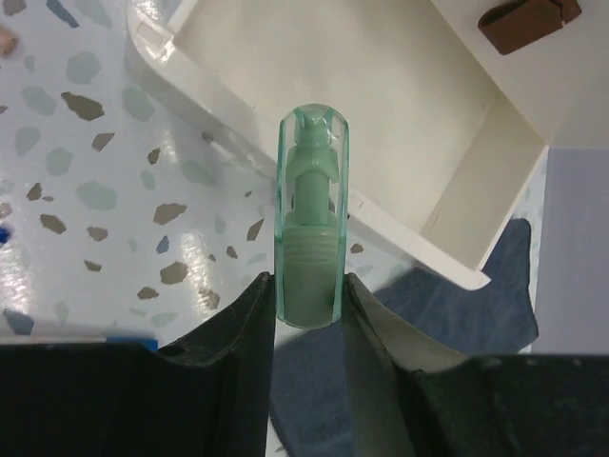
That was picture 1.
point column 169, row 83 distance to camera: 15.4 centimetres
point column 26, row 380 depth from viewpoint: 3.2 centimetres
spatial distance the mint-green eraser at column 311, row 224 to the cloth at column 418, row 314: 24.6 centimetres
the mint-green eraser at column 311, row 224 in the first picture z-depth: 13.0 centimetres
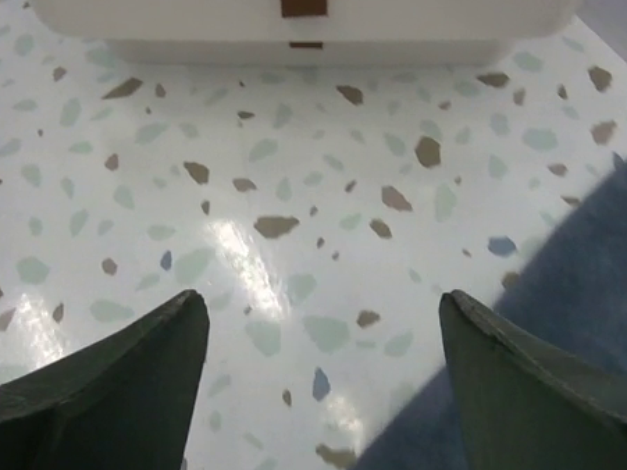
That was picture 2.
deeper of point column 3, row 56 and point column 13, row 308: point column 3, row 56
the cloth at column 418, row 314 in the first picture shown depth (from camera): 34.3 centimetres
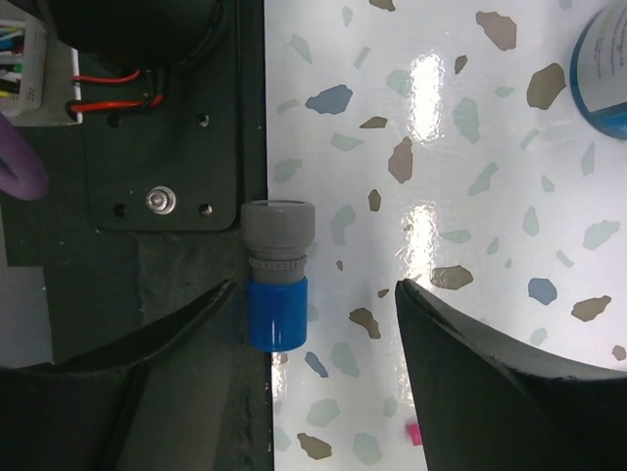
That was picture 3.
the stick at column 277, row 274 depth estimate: 16.9 centimetres
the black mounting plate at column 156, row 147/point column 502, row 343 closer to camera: point column 502, row 343
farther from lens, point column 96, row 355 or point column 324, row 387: point column 324, row 387
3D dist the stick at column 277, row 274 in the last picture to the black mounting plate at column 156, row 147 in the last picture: 8.0 centimetres
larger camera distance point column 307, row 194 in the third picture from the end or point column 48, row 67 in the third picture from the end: point column 48, row 67 in the third picture from the end
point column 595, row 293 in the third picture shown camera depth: 18.8 centimetres
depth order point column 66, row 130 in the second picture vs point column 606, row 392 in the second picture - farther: point column 66, row 130 in the second picture
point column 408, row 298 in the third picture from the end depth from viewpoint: 33.3 centimetres
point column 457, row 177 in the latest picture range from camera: 18.3 centimetres
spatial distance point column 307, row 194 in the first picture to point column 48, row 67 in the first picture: 16.9 centimetres
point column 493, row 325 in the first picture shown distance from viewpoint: 39.3 centimetres
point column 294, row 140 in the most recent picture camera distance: 18.3 centimetres
